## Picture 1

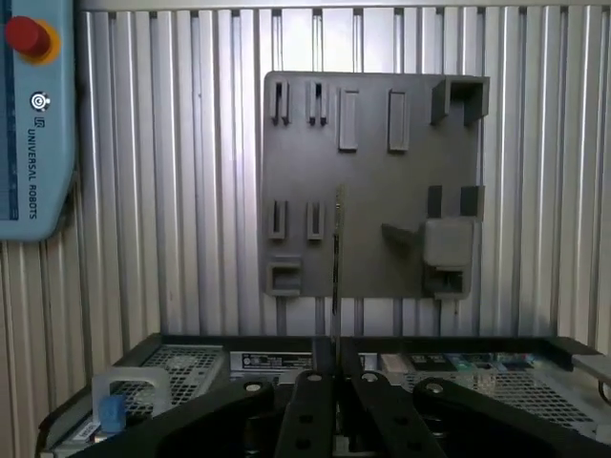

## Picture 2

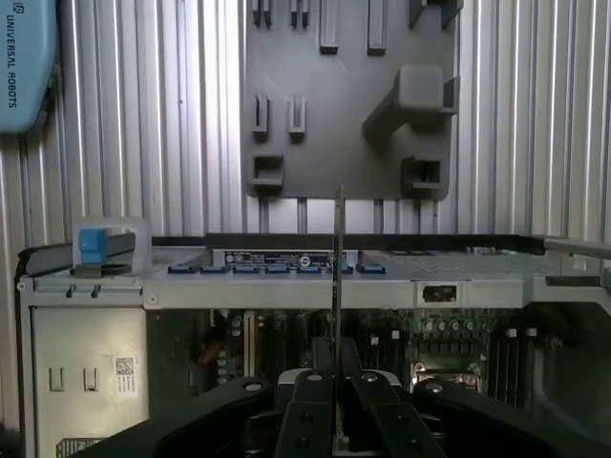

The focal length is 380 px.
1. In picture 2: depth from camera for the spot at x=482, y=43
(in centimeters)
I'd say 38.1 centimeters.
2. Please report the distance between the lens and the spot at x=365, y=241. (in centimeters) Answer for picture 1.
36.8 centimeters from the camera.
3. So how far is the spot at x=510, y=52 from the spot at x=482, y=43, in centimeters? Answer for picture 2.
It's about 3.1 centimeters.
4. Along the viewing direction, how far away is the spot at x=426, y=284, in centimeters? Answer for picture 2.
Estimated at 22.0 centimeters.
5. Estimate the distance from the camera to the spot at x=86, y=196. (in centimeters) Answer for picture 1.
I'd say 37.0 centimeters.
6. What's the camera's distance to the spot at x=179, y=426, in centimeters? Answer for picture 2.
It's about 8.1 centimeters away.
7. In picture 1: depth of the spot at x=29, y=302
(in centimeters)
Roughly 37.6 centimeters.
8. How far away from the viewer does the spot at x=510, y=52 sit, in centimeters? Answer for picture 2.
Its depth is about 38.3 centimeters.
